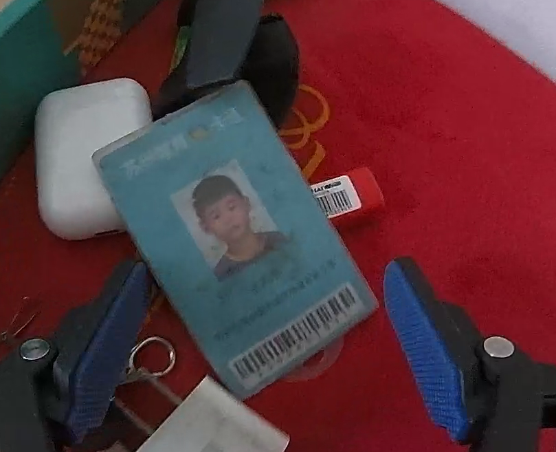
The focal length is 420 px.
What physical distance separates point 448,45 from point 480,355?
179mm

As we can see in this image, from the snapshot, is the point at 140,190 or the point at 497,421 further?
the point at 140,190

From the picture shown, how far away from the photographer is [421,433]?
0.438 feet

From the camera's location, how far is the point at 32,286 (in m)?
0.13

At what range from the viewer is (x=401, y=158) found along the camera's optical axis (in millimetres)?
169

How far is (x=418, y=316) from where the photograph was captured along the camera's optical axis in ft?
0.30

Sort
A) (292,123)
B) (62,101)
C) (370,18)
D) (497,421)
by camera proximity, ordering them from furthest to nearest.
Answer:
(370,18), (292,123), (62,101), (497,421)

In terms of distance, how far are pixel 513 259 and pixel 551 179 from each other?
53mm

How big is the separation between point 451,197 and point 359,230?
45 millimetres

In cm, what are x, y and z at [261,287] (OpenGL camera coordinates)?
(-0.5, -2.0, -13.3)

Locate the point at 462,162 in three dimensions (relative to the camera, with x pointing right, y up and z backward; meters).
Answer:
(0.082, 0.026, -0.173)

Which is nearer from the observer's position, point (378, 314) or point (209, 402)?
point (209, 402)

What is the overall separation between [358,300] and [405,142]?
0.07m

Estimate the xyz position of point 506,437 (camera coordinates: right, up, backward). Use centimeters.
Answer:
(3.7, -3.6, -5.6)

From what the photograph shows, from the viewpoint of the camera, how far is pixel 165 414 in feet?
0.41

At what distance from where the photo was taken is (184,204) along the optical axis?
130 mm

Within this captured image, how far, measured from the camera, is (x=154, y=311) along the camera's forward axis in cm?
13.5

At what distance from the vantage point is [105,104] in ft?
0.44

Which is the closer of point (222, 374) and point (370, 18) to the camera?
point (222, 374)

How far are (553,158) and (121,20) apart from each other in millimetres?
218

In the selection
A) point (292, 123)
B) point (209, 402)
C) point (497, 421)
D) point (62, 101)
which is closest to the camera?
point (497, 421)

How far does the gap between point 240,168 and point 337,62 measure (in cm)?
8.1

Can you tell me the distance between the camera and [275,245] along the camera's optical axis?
135 millimetres
